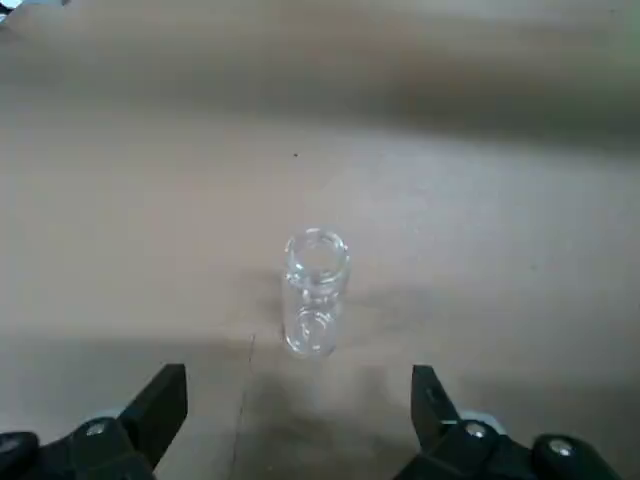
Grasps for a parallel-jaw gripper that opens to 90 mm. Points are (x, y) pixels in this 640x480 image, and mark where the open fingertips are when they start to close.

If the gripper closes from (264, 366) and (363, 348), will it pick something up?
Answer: No

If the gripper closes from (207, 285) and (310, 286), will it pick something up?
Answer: No

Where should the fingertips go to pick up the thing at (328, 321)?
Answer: [[264, 309], [357, 303]]

